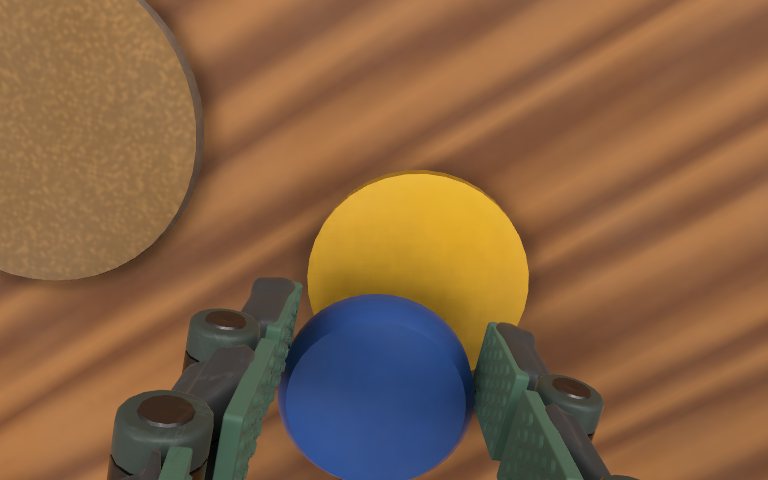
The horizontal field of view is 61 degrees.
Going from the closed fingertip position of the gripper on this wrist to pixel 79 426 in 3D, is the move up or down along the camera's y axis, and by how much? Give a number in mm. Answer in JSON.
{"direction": "down", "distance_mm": 32}

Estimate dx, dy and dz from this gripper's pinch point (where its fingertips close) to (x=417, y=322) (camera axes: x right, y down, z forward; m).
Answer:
(0.008, -0.012, 0.008)

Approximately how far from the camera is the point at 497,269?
0.203 metres

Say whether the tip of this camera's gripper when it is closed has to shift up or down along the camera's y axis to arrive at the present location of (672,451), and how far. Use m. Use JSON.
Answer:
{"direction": "down", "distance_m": 0.039}

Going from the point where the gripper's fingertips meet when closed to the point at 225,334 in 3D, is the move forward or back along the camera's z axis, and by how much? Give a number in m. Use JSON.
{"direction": "back", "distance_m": 0.028}

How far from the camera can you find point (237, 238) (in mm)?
213

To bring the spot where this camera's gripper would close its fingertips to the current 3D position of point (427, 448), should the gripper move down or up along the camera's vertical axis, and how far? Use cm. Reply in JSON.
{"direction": "down", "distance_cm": 2.4}

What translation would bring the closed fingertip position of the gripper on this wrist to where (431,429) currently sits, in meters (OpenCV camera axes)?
(0.012, 0.018, 0.012)

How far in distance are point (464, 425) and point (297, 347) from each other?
5.2 centimetres

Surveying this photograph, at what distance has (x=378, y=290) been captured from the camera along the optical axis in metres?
0.206

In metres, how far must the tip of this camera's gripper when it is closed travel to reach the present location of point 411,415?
0.018

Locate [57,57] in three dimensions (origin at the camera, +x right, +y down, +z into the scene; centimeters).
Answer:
(-9.6, -5.4, 19.2)

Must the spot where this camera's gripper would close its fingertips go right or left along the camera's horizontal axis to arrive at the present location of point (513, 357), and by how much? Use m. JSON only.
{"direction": "right", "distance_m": 0.032}

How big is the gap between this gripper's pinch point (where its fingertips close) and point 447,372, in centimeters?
1.8

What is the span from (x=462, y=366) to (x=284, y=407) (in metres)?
0.051

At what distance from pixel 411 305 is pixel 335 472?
0.173 feet

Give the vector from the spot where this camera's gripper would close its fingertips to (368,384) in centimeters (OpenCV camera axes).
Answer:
(-0.5, 0.5, 0.8)

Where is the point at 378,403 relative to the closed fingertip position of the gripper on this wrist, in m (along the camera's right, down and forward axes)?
(-0.003, 0.010, 0.009)

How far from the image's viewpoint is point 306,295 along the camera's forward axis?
21.7cm

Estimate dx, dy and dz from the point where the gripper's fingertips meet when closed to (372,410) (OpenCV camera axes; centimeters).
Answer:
(-0.4, 1.2, 1.0)
